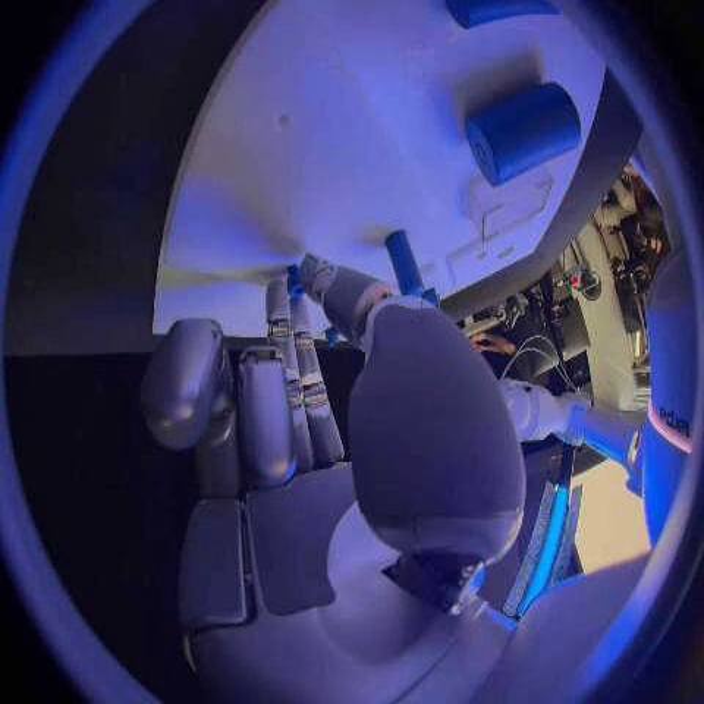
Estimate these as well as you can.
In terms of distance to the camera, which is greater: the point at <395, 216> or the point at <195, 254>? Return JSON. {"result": "point at <395, 216>"}
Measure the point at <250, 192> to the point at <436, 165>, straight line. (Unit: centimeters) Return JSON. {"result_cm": 10.3}
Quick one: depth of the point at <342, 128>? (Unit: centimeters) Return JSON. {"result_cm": 6.4}
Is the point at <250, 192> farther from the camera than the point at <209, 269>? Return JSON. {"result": false}
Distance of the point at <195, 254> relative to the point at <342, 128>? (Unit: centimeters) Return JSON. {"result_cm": 9.3}
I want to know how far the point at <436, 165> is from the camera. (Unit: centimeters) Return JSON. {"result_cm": 9.1}
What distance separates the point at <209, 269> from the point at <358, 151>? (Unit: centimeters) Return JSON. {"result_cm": 10.2}
